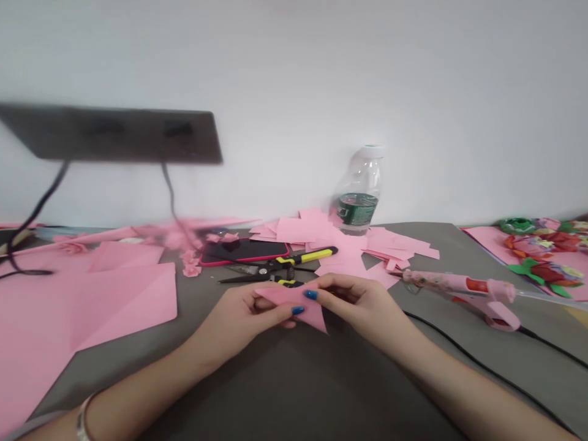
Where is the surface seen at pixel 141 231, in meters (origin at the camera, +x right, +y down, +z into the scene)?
(-0.276, 0.027, 0.333)

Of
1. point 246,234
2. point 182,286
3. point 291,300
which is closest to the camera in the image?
point 291,300

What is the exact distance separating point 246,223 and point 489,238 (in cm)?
51.9

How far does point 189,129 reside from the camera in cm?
23.8

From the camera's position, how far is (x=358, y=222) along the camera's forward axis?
33.4 centimetres

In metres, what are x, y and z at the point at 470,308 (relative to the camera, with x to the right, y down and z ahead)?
(0.236, 0.157, 0.266)

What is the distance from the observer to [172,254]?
1.029 feet

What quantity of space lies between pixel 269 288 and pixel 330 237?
182 mm

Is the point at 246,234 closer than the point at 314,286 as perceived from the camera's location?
No

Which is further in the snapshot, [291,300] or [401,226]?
[401,226]

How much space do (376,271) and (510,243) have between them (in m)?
0.309

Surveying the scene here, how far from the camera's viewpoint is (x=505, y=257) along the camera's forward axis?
15.03 inches

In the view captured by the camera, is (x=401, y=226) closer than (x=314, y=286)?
No

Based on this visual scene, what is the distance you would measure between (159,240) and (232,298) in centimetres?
22.7

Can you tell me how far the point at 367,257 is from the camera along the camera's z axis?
1.115ft

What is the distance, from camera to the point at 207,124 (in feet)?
0.777

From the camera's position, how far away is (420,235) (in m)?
0.410

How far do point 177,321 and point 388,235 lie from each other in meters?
0.397

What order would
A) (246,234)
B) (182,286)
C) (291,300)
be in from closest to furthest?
1. (291,300)
2. (182,286)
3. (246,234)

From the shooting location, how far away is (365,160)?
0.279 metres

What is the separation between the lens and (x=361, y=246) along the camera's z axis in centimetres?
34.8

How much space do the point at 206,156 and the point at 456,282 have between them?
0.388 metres

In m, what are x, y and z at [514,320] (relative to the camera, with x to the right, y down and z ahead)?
(0.259, 0.157, 0.236)
